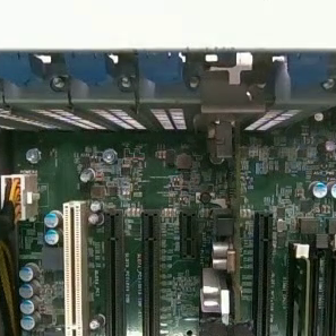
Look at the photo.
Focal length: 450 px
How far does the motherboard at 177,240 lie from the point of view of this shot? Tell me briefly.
It's roughly 24.6 cm from the lens.
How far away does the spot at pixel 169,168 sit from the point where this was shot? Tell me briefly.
The spot at pixel 169,168 sits about 24.7 cm away.
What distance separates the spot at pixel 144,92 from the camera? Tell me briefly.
It's 13.8 cm away.
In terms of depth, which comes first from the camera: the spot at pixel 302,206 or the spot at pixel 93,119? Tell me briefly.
The spot at pixel 93,119 is nearer.
